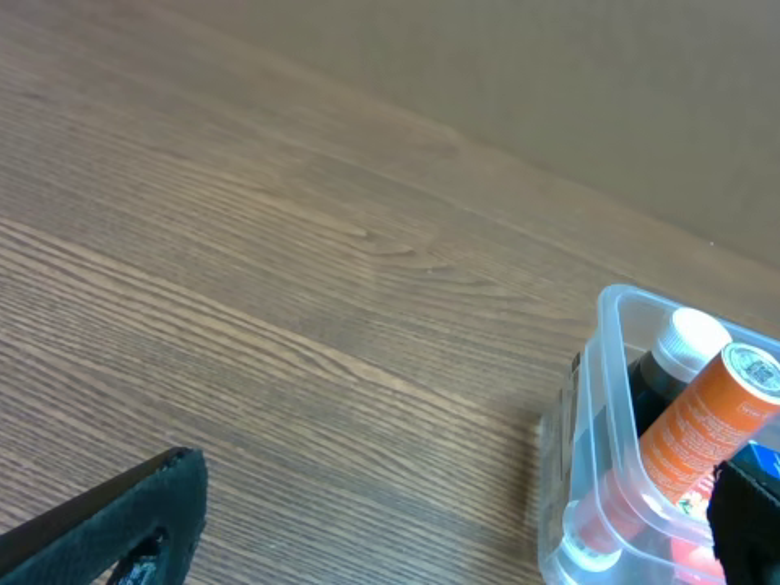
Distance from the end of the fingers to the orange tube at (707, 418), please. (Unit: cm) Reply in plain English.
12.4 centimetres away.
